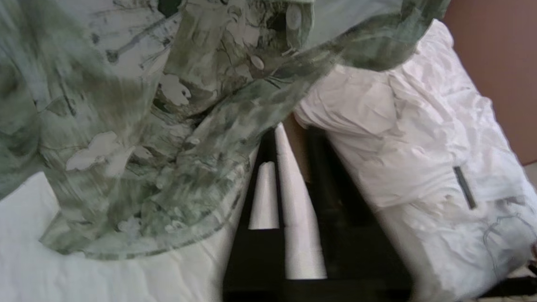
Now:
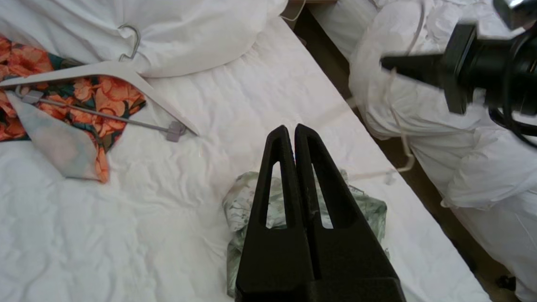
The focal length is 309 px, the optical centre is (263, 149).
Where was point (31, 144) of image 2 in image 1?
out of view
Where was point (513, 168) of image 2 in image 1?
[402, 179]
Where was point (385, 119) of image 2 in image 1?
[311, 108]
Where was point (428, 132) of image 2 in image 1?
[344, 130]
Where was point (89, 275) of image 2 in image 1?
out of view
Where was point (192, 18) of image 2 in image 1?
out of view
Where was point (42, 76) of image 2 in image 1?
out of view
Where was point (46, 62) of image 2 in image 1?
out of view
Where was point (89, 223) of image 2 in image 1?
out of view
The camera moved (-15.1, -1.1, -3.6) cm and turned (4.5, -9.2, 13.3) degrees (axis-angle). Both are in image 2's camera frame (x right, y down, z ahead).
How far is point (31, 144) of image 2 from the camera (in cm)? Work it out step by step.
Match in image 1: out of view, so can't triangulate
Estimated depth ≈ 65.2 cm
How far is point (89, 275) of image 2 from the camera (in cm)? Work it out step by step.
Match in image 1: out of view, so can't triangulate
Estimated depth ≈ 53.3 cm
